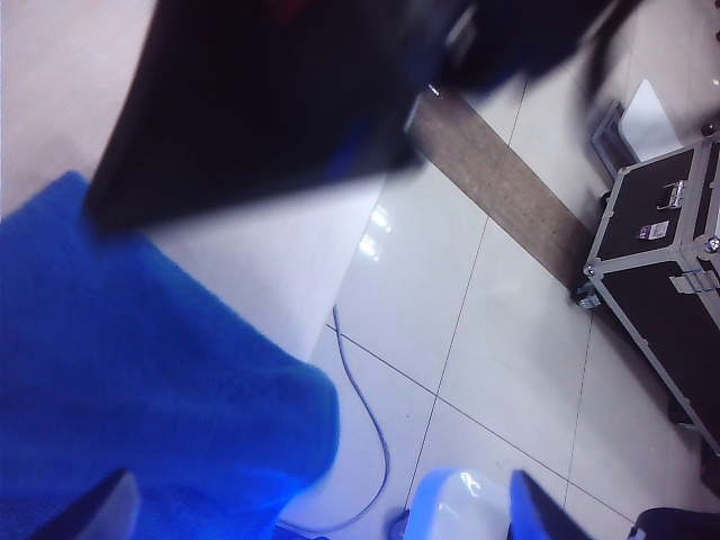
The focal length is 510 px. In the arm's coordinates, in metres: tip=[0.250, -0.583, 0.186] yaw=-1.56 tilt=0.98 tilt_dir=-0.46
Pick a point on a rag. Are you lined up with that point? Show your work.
Rag: pixel (145, 381)
Spot straight below the gripper: (161, 458)
Error right in the image ≈ -0.009 m
Error up in the image ≈ 0.026 m
Image right, in the arm's axes = (cos(yaw), sin(yaw)) = (cos(-1.56), sin(-1.56)) = (0.011, -1.000)
Image up, in the arm's axes = (-sin(yaw), cos(yaw)) = (1.000, 0.011)
Move = error right × image right + error up × image up = -0.009 × (0.011, -1.000) + 0.026 × (1.000, 0.011) = (0.026, 0.009) m
New position = tip + move = (0.250, -0.583) + (0.026, 0.009) = (0.276, -0.574) m
Length of the move = √(0.026² + 0.009²) = 0.028 m
Lined up (within 0.02 m)? 0.028 ≥ 0.02, so no
